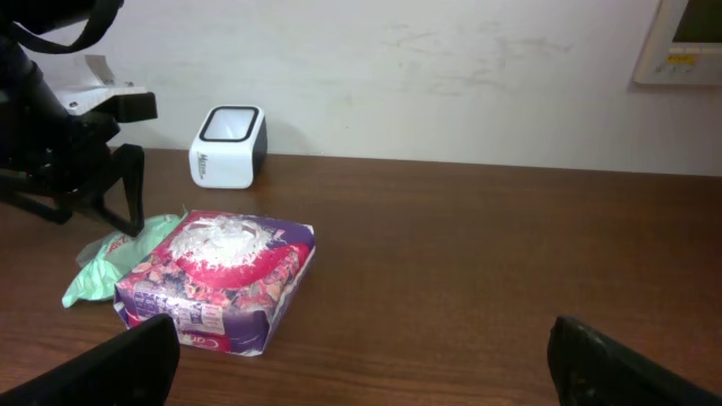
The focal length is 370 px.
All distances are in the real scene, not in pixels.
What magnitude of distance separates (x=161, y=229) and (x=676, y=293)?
1.669 ft

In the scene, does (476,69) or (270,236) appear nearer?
(270,236)

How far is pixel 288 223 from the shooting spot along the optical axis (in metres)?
0.355

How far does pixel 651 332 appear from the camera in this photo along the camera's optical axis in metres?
0.314

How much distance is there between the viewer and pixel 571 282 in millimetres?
367

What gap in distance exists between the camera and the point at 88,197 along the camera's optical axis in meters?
0.254

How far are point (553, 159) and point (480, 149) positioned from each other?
12.1 cm

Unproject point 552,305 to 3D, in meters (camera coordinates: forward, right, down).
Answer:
(0.340, 0.182, 0.097)

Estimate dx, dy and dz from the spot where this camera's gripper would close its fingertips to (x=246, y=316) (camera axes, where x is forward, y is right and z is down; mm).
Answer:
(167, -79, 47)

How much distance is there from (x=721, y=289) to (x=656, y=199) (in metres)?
0.197

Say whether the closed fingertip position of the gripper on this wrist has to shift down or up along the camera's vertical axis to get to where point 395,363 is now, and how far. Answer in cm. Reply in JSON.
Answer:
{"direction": "down", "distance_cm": 9.1}

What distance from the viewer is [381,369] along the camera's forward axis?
0.279 m

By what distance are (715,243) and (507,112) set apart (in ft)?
0.996

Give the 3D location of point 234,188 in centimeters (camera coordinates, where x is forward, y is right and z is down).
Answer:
(53.1, -17.9, -1.8)

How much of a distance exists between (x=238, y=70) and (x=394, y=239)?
1.246 feet

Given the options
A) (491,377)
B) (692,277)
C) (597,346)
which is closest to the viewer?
(597,346)

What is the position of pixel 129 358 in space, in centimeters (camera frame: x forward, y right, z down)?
(7.6, -4.8, 3.3)

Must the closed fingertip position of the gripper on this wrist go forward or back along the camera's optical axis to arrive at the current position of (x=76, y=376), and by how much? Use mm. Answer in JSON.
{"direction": "back", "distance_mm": 31}

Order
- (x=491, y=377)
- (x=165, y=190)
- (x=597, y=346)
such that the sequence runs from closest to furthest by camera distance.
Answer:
(x=597, y=346) < (x=491, y=377) < (x=165, y=190)

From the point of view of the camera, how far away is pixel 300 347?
11.59 inches

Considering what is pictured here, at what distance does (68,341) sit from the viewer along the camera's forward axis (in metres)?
0.297

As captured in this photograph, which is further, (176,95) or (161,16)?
(176,95)

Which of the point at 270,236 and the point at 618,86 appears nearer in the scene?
the point at 270,236

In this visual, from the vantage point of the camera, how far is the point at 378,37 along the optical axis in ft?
1.773

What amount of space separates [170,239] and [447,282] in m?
0.261

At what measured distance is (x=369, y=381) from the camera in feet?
0.885

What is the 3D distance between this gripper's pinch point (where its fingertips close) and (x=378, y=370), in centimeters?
20.7
